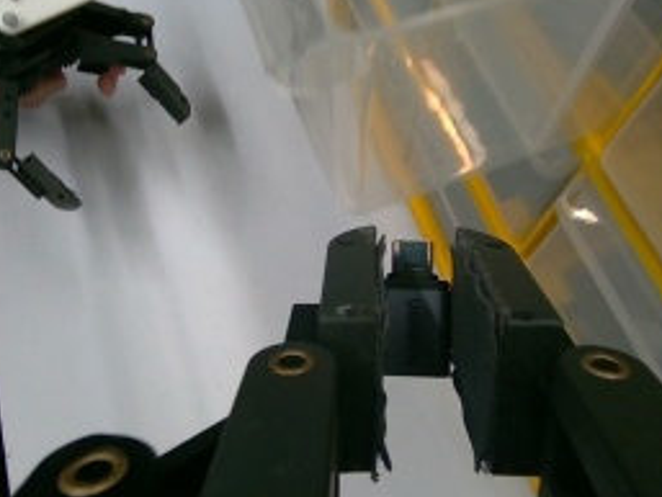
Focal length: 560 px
- Tell me how far into the scene pixel x=3, y=263 sits, measured from the camera. In inches, please. Digits only.
= 16
- So how far away from us is pixel x=604, y=204 in this picture (inches)? Digits only.
= 7
- distance from camera to pixel x=55, y=65 (inches)? Digits only.
= 14
